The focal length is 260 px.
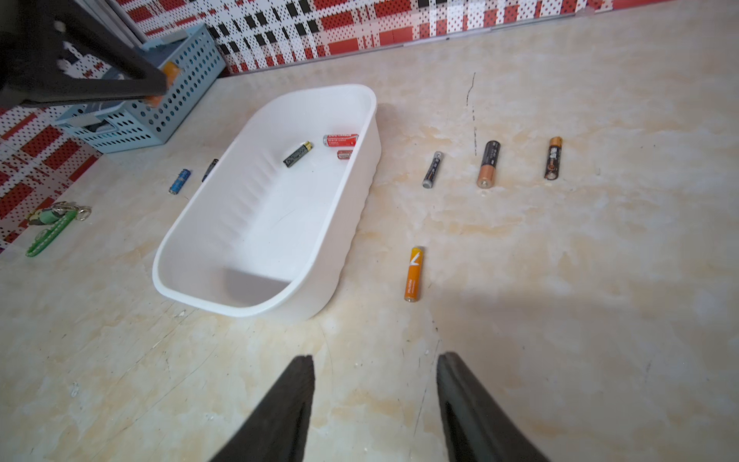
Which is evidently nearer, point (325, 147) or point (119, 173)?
point (325, 147)

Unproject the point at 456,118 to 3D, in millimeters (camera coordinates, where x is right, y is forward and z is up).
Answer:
(103, 315, 124)

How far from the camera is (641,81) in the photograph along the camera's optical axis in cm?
26.7

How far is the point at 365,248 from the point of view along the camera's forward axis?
250 millimetres

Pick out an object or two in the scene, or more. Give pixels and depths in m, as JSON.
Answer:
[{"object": "orange batt", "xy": [415, 273], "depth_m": 0.215}]

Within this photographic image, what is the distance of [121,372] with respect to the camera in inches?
9.98

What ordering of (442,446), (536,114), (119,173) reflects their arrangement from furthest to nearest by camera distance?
(119,173), (536,114), (442,446)

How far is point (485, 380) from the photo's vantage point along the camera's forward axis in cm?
17.0

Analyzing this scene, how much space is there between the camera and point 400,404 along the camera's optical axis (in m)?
0.176

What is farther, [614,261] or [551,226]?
[551,226]

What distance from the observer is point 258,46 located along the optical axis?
1.954 ft

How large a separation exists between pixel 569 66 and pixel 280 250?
0.392 metres

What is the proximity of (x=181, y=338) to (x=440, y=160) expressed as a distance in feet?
1.032

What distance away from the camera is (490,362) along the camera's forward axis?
17.5cm

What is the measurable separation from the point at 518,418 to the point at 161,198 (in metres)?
0.514

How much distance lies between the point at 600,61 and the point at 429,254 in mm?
302

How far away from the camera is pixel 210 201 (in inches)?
10.43

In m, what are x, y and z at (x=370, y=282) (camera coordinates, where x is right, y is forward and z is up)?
(-0.001, 0.230, -0.045)
